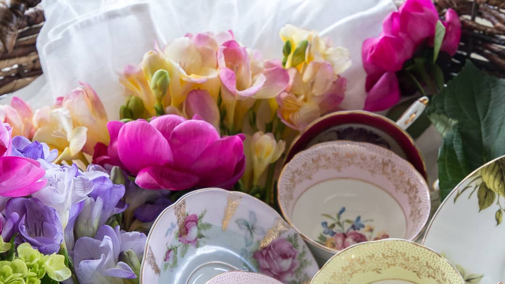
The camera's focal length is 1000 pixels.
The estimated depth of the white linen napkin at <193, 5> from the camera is 74 cm.
